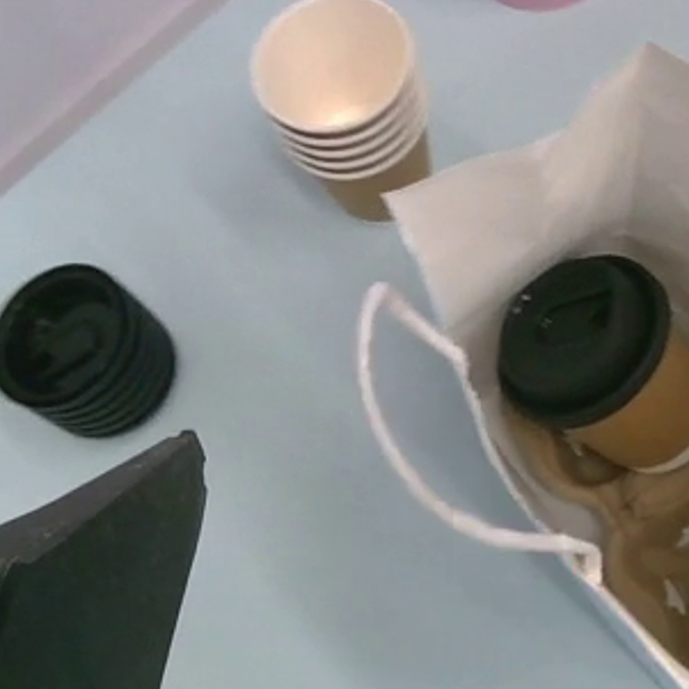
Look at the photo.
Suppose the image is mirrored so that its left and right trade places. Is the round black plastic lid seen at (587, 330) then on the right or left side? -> left
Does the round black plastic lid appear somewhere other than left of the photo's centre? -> yes
